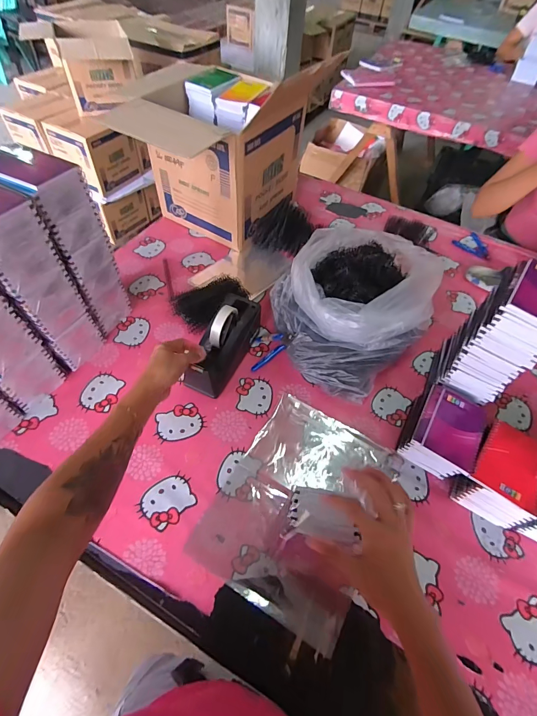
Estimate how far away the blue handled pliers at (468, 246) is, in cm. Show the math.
Edges: (452, 240), (488, 258)
Actual size across the view ≈ 11.8 cm
Apparent size = √((488 − 452)² + (258 − 240)²) = 40 px
Focal length ≈ 340 px
Depth = focal length × actual size / apparent size = 340 × 11.8 / 40 = 100.3 cm
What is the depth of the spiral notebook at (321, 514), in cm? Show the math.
Edges: (284, 537), (360, 537)
Actual size across the view ≈ 9.5 cm
Apparent size = 360 − 284 = 76 px
Depth = focal length × actual size / apparent size = 340 × 9.5 / 76 = 42.5 cm
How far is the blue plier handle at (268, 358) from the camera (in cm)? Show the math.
Edges: (251, 371), (285, 344)
Actual size across the view ≈ 8.9 cm
Apparent size = √((285 − 251)² + (371 − 344)²) = 43 px
Depth = focal length × actual size / apparent size = 340 × 8.9 / 43 = 70.4 cm
